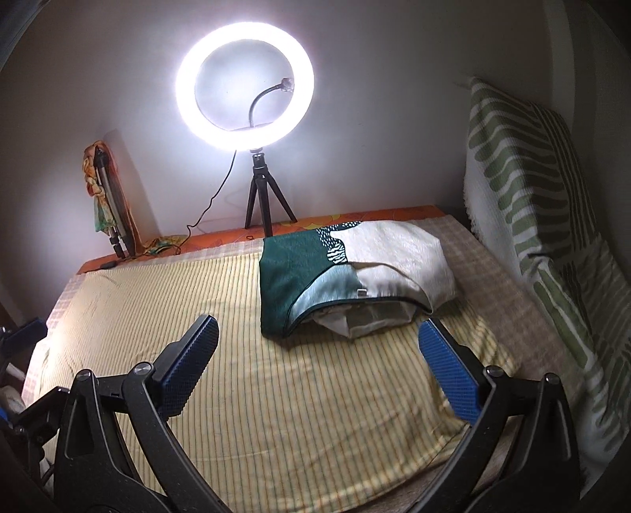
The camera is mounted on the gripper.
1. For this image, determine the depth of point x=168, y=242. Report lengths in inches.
About 23.3 in
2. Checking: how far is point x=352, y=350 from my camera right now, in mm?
About 330 mm
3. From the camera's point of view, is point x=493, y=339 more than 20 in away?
No
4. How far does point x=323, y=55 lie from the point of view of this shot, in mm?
About 426 mm
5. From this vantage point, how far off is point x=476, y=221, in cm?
About 58.7 cm
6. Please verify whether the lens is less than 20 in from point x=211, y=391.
Yes
